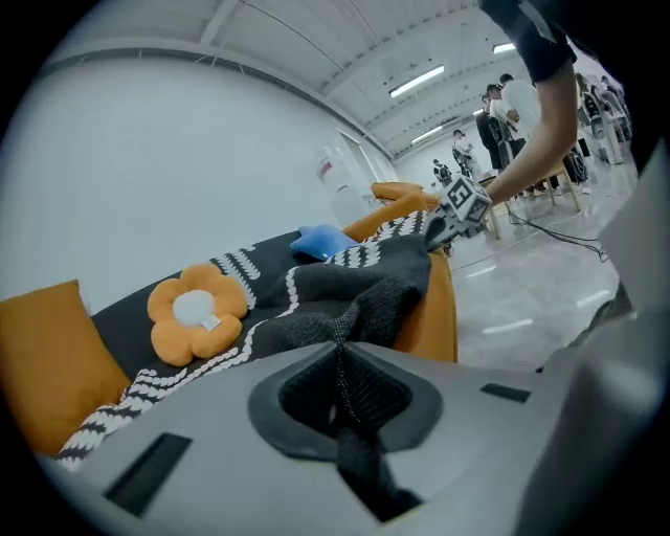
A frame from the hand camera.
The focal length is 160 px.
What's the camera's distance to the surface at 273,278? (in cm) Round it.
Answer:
Seen from the camera, the surface at 273,278 lies at a depth of 63 cm.
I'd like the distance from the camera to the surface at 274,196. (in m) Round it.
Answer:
In camera coordinates, the surface at 274,196 has a depth of 0.90 m.
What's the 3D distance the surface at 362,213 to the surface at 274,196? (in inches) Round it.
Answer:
Going straight from the surface at 362,213 to the surface at 274,196 covers 25 in.
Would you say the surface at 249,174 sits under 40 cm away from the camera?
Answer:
No.
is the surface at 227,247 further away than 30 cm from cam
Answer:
Yes.
